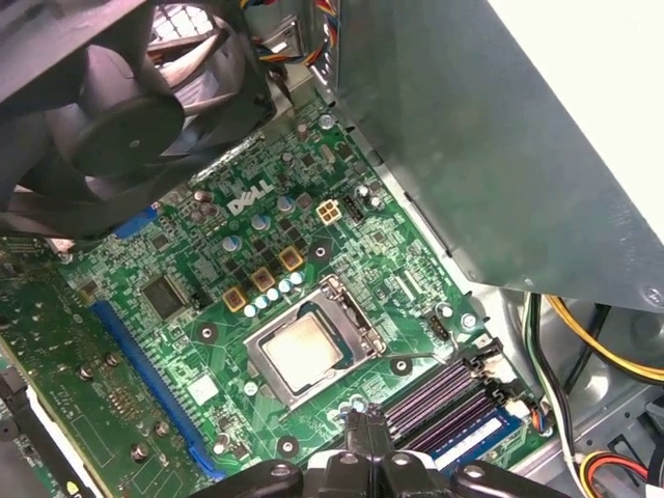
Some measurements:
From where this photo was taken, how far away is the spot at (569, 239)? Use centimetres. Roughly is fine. ~11 centimetres
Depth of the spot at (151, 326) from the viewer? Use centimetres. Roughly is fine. ~22 centimetres
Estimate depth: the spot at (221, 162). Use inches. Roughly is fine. ~9 inches
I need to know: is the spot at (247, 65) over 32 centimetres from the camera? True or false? False
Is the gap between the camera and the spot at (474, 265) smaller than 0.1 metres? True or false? False
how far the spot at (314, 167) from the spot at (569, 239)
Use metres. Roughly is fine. ~0.14 metres
